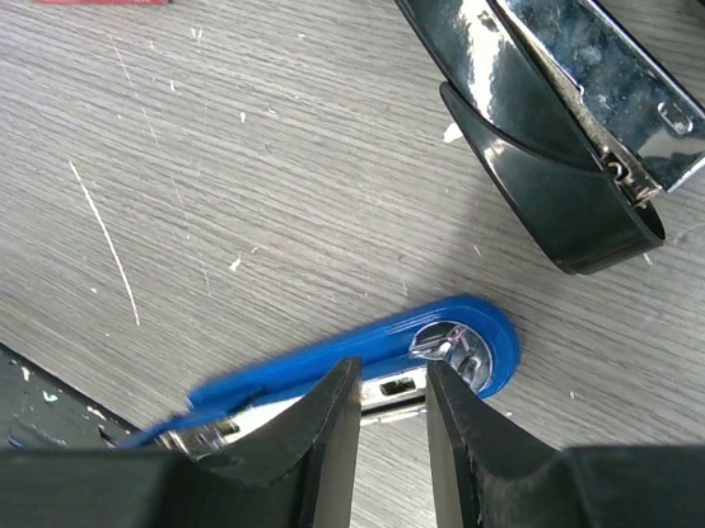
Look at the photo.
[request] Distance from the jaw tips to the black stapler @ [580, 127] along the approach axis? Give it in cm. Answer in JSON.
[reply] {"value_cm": 2.8}
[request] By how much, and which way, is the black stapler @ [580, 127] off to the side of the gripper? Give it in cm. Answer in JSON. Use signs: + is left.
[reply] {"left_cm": -4.6}
